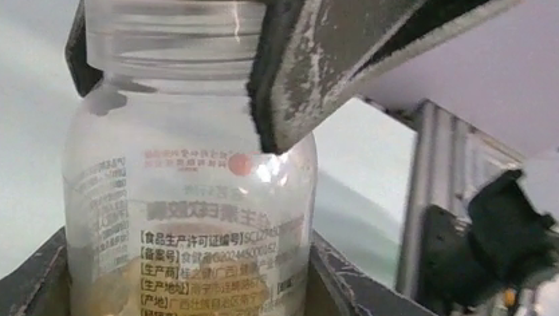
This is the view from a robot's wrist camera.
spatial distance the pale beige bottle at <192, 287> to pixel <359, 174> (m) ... 0.576
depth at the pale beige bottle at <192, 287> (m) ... 0.102
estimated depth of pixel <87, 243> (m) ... 0.106
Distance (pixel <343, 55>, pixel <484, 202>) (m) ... 0.457
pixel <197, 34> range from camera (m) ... 0.096
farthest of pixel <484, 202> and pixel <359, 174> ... pixel <359, 174>
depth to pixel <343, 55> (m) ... 0.108
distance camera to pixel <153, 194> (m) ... 0.100
